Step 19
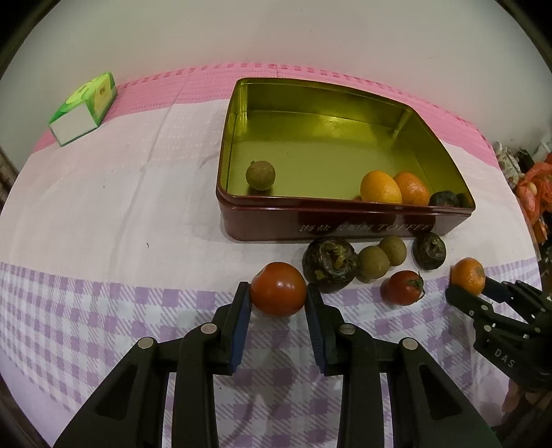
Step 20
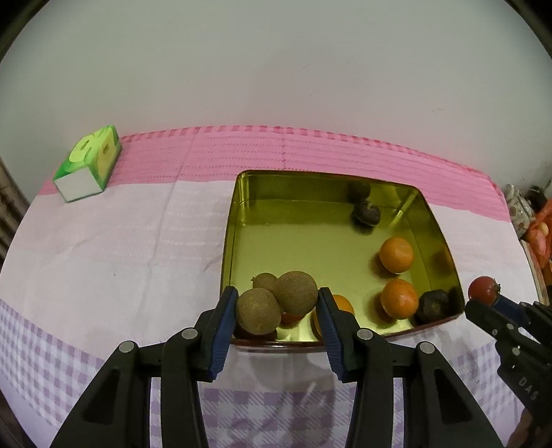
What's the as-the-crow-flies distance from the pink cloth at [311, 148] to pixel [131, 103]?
0.374 metres
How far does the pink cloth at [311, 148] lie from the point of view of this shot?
0.359 metres
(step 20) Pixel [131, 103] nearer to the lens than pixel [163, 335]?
no
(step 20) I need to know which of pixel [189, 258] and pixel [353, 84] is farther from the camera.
pixel [353, 84]
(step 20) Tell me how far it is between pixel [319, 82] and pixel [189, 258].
0.348 metres
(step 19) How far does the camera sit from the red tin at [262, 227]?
0.141 metres
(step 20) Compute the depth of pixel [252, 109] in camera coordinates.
0.364 metres
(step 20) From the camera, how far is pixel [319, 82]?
0.321 metres
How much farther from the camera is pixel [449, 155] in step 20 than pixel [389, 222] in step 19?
0.249 metres
